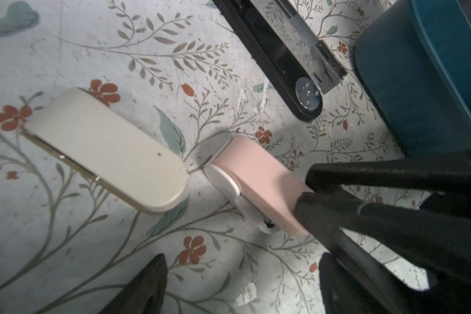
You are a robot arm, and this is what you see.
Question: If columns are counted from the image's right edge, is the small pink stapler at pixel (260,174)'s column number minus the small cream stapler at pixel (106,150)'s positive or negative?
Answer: Negative.

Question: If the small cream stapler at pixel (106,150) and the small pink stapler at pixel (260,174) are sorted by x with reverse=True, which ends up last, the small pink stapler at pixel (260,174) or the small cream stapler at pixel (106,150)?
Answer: The small cream stapler.

